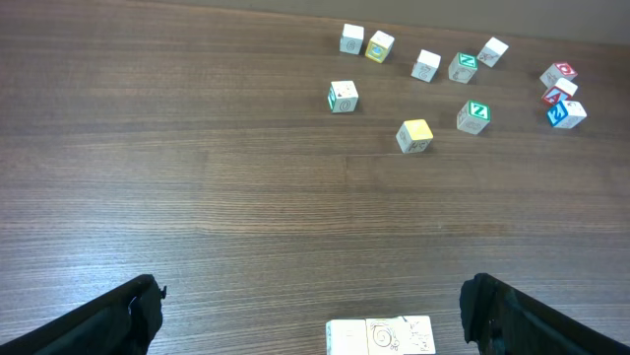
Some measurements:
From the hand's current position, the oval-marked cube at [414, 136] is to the right.
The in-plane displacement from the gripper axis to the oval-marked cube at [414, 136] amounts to 5 in to the right and 2 in down.
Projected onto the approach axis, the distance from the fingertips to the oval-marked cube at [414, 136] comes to 12 in.
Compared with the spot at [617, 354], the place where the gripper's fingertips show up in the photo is higher.
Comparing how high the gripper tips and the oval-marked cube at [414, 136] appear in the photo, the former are lower.
